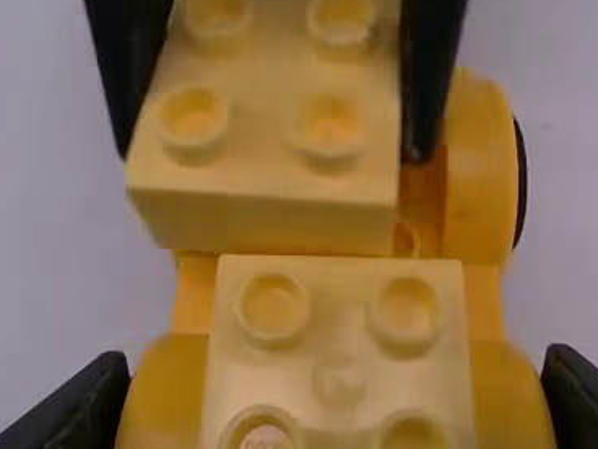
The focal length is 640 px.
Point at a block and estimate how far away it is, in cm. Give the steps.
Pixel: (264, 152)
Edges: (142, 109), (399, 112)
Size in the image = √((399 - 142)² + (112 - 109)²) = 257 px
Real size ≈ 3.2 cm
Distance = focal length · real size / size in the image = 640 · 3.2 / 257 = 8.0 cm
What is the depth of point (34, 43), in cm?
14.8
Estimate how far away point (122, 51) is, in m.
0.078
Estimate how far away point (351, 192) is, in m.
0.076
